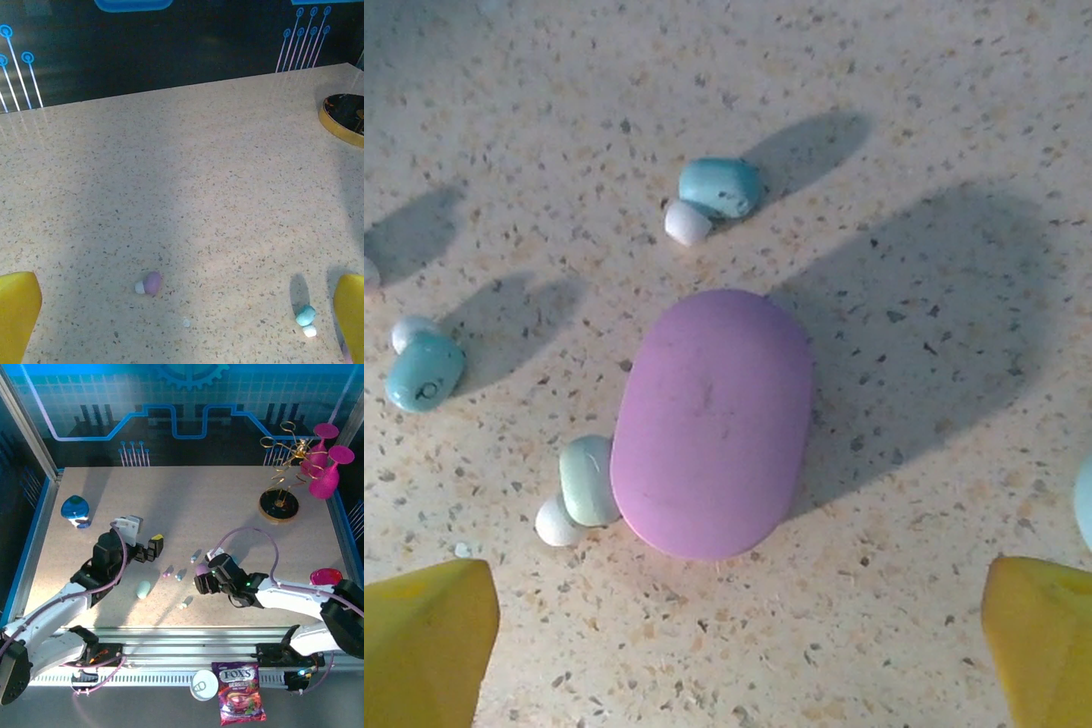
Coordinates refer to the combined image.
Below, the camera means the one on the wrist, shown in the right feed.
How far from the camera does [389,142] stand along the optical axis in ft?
0.61

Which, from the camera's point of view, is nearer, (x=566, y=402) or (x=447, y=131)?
(x=566, y=402)

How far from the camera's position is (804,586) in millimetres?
137

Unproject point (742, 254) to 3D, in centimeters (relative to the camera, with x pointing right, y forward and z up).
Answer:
(0.4, 16.2, 3.0)

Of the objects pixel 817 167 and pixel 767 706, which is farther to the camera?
pixel 817 167

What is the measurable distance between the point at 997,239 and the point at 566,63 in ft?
0.46

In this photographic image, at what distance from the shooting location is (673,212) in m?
0.16

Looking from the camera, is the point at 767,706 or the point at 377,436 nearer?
the point at 767,706

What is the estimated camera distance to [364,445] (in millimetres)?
160

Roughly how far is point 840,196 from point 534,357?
0.10 meters

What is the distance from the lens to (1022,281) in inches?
5.94

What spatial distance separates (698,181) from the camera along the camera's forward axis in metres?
0.15

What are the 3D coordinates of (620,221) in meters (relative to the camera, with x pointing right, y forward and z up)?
(-0.030, 0.170, 0.040)

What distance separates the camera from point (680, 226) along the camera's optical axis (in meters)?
0.16

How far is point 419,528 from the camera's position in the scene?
152 mm

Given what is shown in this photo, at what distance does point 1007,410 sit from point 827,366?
0.04 meters

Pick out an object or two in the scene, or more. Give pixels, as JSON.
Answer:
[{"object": "purple case", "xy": [715, 426]}]

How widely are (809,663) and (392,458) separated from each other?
0.12 metres
